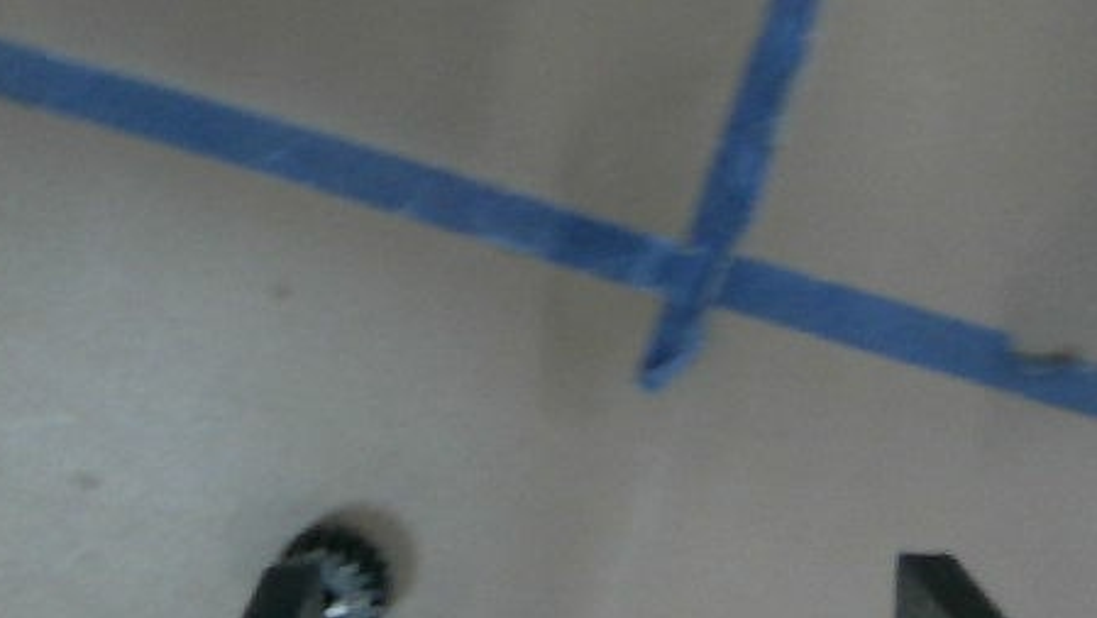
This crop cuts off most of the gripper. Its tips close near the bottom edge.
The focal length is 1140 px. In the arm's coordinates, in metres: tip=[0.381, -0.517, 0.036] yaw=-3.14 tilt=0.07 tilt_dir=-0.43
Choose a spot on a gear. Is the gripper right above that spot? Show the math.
Gear: at (345, 577)
Spot straight below the gripper: (601, 490)
Offset right in the picture ≈ -0.046 m
Offset up in the picture ≈ -0.015 m
Picture right, in the arm's axes = (cos(yaw), sin(yaw)) = (cos(-3.14), sin(-3.14)) = (-1.000, -0.002)
Picture up, in the arm's axes = (-sin(yaw), cos(yaw)) = (0.002, -1.000)
Move = offset right × picture right + offset up × picture up = -0.046 × (-1.000, -0.002) + (-0.015) × (0.002, -1.000) = (0.046, 0.015) m
Target = tip + move = (0.381, -0.517) + (0.046, 0.015) = (0.427, -0.502) m
Distance to move = √(0.046² + 0.015²) = 0.048 m
Lined up (within 0.02 m)? 0.048 ≥ 0.02, so no
